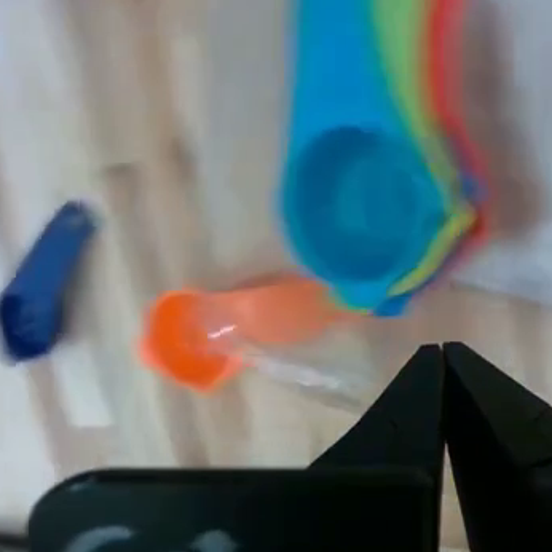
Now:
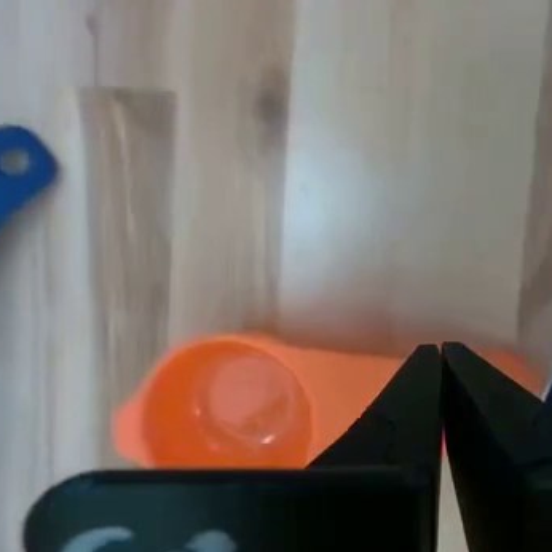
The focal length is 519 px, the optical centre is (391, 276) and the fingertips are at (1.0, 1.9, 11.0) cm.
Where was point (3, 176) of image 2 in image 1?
[70, 231]
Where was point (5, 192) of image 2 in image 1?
[72, 239]
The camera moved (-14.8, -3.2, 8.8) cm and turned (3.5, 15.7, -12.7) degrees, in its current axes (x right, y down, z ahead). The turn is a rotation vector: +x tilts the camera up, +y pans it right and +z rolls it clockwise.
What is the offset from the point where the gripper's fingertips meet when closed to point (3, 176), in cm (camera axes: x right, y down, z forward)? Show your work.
Match in image 1: (70, 231)
Lens distortion: small
With the camera's turn undone = (70, 231) rotated by (-3.5, -15.7, 12.7) degrees = (-147, 151)
Disparity in x = -147 − 3 = -150 px
Pixels from centre = -147 − 391 = -538 px
Depth = (focal length × move right − pixels from centre × move ahead) / disparity = (519 × (-14.8) − (-538) × 8.8) / (-150) = (-7681.2 − (-4734.4)) / (-150) = -2946.8 / (-150) = 19.6 cm
Right of the camera ≈ -14.8 cm
Down from the camera ≈ -3.8 cm
From the fingertips = (right, down, depth) − fingertips = (-14.8, -3.8, 19.6) − (1.0, 1.9, 11.0) = (-15.8, -5.7, 8.6) cm
If I closed now, would that point be between the fingertips? no
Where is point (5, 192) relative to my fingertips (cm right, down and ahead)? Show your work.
Match in image 1: (72, 239)
Lens distortion: small
With the camera's turn undone = (72, 239) rotated by (-3.5, -15.7, 12.7) degrees = (-147, 161)
Disparity in x = -147 − 5 = -152 px
Pixels from centre = -147 − 391 = -538 px
Depth = (focal length × move right − pixels from centre × move ahead) / disparity = (519 × (-14.8) − (-538) × 8.8) / (-152) = (-7681.2 − (-4734.4)) / (-152) = -2946.8 / (-152) = 19.4 cm
Right of the camera ≈ -14.6 cm
Down from the camera ≈ -3.2 cm
From the fingertips = (right, down, depth) − fingertips = (-14.6, -3.2, 19.4) − (1.0, 1.9, 11.0) = (-15.6, -5.1, 8.4) cm
If I closed now, would that point be between the fingertips? no
